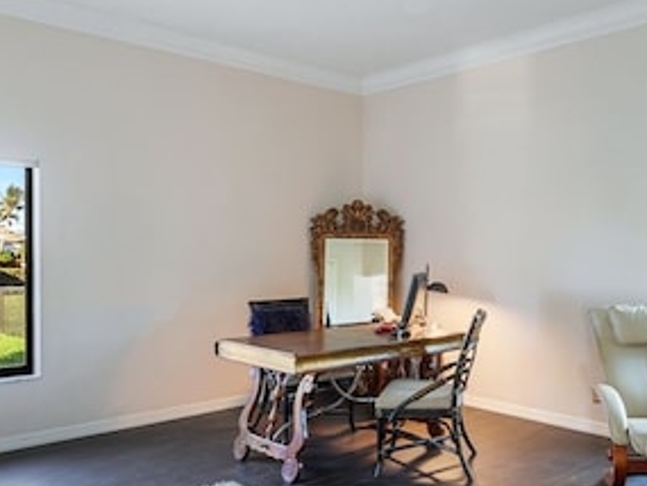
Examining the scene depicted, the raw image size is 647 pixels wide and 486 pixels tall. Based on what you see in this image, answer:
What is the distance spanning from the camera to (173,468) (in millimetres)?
3936

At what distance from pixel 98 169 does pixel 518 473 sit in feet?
12.0

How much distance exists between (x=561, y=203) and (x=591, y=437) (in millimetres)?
1770

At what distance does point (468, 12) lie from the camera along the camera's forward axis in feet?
14.6

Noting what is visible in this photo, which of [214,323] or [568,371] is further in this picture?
[214,323]

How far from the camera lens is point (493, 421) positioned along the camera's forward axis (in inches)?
186

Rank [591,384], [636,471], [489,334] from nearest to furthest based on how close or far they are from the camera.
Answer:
[636,471]
[591,384]
[489,334]

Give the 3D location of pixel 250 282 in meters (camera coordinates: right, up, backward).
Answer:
(-0.60, -0.37, -5.59)

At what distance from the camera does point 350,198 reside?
20.8 ft

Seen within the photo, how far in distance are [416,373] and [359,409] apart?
2.30ft

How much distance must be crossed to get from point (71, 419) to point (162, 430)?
62cm

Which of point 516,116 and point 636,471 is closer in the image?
point 636,471

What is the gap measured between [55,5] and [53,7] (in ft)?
0.07

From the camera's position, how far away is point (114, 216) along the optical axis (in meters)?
4.92

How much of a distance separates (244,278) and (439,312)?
5.82 ft

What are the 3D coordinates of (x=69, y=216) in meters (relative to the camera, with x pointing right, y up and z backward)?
(-1.77, 0.17, -4.73)

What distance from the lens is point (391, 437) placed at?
3.96m

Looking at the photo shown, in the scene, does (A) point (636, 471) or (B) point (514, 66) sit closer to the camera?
(A) point (636, 471)

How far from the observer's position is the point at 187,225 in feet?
17.3

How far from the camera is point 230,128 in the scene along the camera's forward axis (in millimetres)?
5508

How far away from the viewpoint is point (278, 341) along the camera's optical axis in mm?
4027

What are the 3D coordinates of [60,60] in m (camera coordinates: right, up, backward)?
(-1.81, 1.28, -4.74)

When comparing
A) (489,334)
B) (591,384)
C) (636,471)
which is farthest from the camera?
(489,334)
